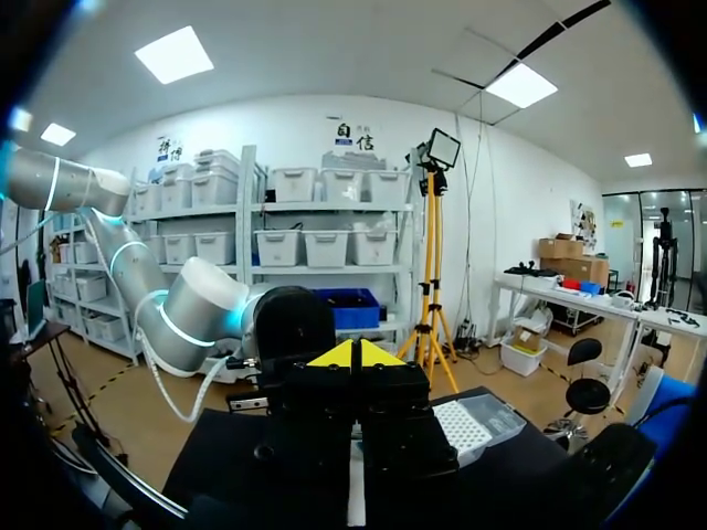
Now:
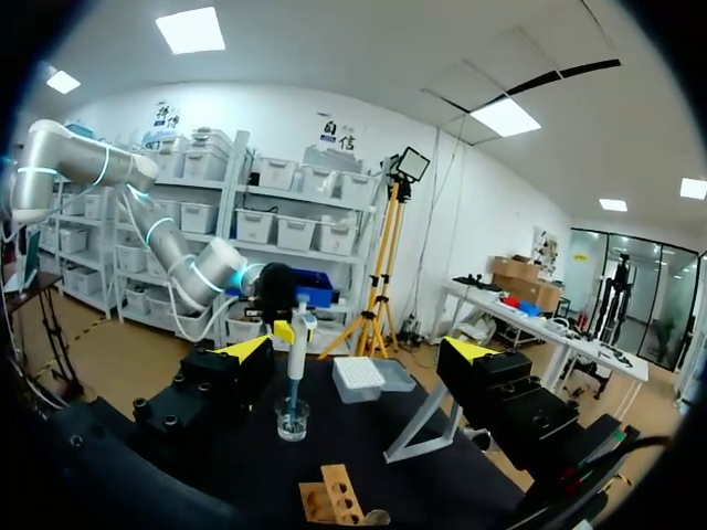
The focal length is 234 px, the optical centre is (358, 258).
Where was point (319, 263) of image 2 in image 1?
[359, 278]
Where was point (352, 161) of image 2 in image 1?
[375, 161]
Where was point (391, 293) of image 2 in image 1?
[443, 298]
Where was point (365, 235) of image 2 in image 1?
[404, 239]
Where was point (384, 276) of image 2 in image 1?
[434, 281]
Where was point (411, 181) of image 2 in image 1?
[445, 169]
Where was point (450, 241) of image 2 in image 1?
[493, 231]
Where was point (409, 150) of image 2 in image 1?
[437, 133]
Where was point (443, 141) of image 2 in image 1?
[464, 127]
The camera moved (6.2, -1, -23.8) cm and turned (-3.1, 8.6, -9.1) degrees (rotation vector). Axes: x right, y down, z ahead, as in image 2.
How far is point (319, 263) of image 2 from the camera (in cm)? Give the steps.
Match in image 1: (359, 278)
Lens distortion: small
Corrected for the turn = (359, 278) rotated by (3.1, -8.6, 9.1) degrees = (322, 263)
Shift in x = 322 - 319 = 3 px, too small to triangulate
Depth ≈ 231.9 cm
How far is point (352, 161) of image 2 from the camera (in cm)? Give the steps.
Match in image 1: (375, 161)
Lens distortion: small
Corrected for the turn = (375, 161) rotated by (3.1, -8.6, 9.1) degrees = (356, 148)
Shift in y = 148 - 161 = -13 px
Pixels from centre = 148 - 258 = -110 px
Depth = (focal length · move down - pixels from centre · move ahead) / shift = (234 · (-1) - (-110) · (-23.8)) / (-13) = (-234 - 2618) / (-13) = -2852 / (-13) = 219.4 cm
